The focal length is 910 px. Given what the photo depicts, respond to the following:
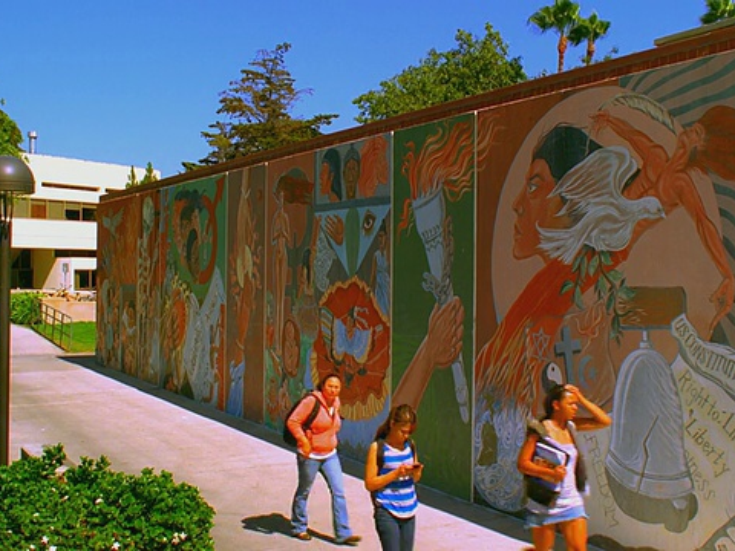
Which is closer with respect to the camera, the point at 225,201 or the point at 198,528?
the point at 198,528

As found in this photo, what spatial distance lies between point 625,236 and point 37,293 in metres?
37.9

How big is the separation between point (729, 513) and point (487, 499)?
120 inches

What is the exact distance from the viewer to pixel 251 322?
15.5m

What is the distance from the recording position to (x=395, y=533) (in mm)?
6608

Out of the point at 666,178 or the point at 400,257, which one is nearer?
the point at 666,178

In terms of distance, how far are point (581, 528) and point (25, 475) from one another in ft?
14.5

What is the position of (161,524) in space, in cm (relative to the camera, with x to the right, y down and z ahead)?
(-151, 183, 667)

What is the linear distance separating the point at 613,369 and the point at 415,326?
322 centimetres

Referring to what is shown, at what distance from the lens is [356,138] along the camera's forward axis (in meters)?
12.8

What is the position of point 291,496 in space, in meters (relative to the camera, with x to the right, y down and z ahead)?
(-0.87, 2.54, 10.44)

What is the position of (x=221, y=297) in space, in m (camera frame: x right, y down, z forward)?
(-2.69, 0.41, 16.71)

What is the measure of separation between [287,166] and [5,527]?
8.96 metres

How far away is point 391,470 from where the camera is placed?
21.6ft

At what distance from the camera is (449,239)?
10.6m

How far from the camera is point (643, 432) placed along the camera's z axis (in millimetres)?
8083

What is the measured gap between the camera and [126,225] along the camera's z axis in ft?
72.6

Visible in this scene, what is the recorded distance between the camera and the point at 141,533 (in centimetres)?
659

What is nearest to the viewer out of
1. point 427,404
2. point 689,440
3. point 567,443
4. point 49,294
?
point 567,443

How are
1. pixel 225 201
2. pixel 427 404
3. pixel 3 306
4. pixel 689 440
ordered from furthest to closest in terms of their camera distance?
pixel 225 201 → pixel 427 404 → pixel 3 306 → pixel 689 440

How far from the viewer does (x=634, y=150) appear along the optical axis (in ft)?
27.1

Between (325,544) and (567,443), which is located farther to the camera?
(325,544)

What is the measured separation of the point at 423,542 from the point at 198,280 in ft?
33.4
